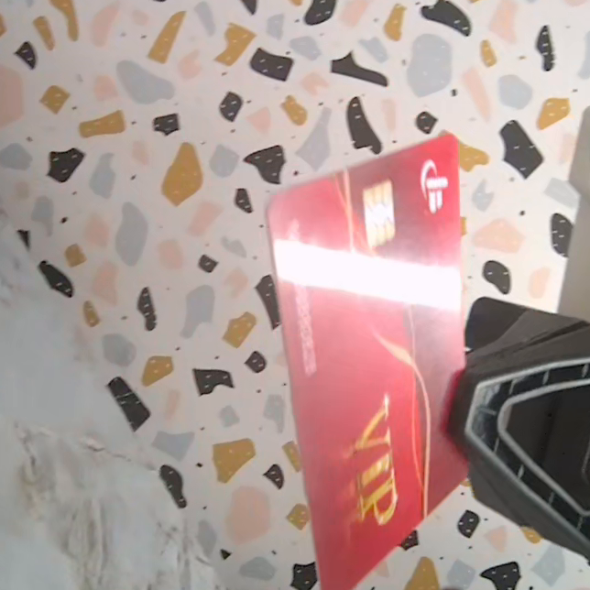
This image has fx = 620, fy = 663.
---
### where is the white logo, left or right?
right

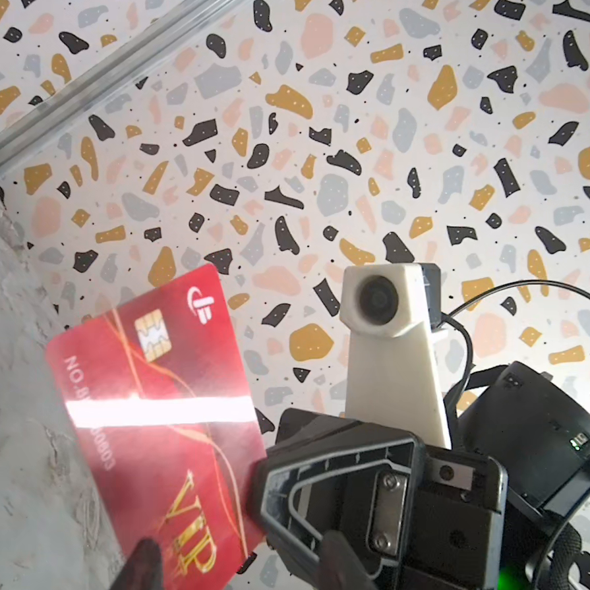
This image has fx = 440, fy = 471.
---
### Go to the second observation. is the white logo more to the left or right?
left

